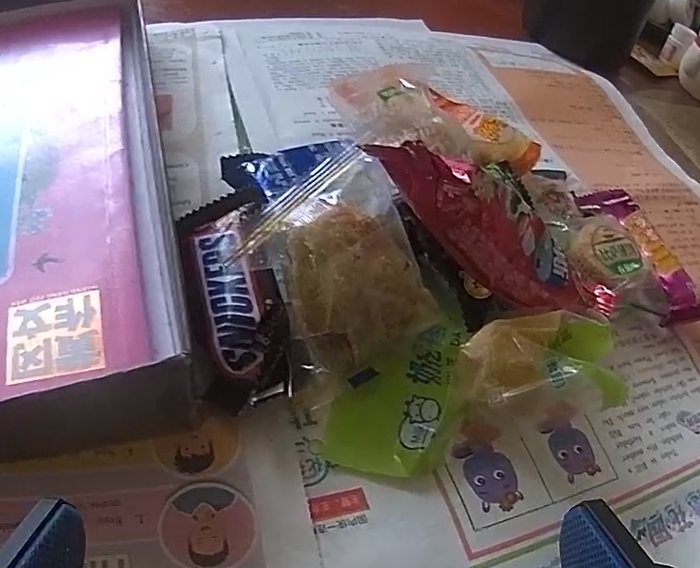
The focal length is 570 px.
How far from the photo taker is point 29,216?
196 mm

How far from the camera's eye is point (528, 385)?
0.167 m

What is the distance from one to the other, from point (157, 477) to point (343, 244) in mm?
88

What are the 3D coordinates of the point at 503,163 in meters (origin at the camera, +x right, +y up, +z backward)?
(0.067, 0.054, -0.242)

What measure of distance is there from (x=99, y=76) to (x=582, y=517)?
28.8cm

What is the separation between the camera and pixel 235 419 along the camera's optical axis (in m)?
0.169

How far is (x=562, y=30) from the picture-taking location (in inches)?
16.08

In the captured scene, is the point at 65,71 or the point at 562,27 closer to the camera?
the point at 65,71

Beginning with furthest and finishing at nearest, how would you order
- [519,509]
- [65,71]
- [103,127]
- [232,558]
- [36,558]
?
[65,71] → [103,127] → [519,509] → [232,558] → [36,558]

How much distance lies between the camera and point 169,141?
0.255 meters

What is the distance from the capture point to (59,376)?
6.14 inches

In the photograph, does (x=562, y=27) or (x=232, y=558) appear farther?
(x=562, y=27)

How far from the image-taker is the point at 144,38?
24.2 centimetres

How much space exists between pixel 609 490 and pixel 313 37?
31.0 cm

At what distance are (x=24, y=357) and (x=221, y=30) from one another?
26.3 cm

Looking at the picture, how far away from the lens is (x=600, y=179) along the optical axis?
0.301 meters

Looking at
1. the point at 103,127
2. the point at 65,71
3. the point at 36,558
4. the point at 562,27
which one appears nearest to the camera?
the point at 36,558

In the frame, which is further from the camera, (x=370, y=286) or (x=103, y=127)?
(x=103, y=127)

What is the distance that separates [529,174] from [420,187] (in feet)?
0.488

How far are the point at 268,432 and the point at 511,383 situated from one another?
7.6cm

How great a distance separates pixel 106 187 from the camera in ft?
0.701

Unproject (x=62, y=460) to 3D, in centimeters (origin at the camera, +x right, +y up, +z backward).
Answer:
(-8.6, -5.1, -14.9)

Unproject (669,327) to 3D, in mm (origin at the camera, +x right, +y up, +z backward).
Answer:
(148, -17, -235)
